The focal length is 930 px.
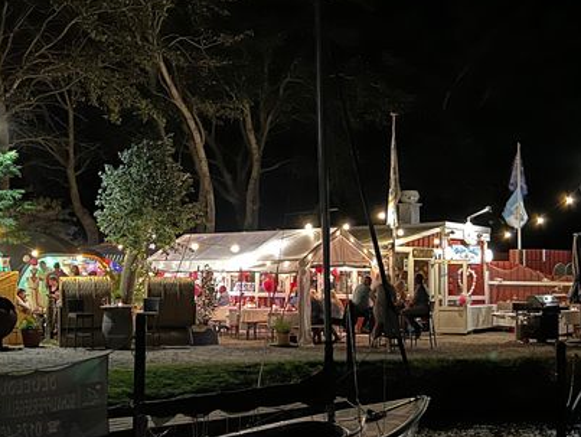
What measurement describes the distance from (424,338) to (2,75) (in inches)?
685

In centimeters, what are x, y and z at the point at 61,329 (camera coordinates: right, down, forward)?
(-558, 270, 2244)

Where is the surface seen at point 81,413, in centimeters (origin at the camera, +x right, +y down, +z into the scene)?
(-259, 242, 1143)

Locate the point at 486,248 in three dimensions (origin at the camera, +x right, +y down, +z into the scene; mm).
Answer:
(6154, 957, 29755)

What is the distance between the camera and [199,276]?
28.1 metres

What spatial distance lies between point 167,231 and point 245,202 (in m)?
15.5

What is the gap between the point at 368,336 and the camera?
2690 centimetres

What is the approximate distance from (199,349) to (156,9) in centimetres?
1311

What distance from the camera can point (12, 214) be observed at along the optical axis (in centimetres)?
2723

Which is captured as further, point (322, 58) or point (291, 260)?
point (291, 260)

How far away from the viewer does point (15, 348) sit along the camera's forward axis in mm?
21795

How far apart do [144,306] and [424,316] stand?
6.89 metres

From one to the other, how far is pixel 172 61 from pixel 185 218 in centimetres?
809

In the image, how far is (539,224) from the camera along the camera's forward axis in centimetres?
4702

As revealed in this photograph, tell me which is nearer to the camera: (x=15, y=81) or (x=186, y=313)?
(x=186, y=313)

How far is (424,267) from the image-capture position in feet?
91.7

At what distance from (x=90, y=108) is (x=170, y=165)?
16.3m

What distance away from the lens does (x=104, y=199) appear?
27888mm

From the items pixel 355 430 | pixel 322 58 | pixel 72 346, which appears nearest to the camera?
pixel 355 430

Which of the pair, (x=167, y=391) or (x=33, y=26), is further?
(x=33, y=26)

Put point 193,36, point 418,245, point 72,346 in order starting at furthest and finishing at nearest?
1. point 193,36
2. point 418,245
3. point 72,346

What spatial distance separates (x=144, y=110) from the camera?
33.0m

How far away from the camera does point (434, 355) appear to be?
21.5 m
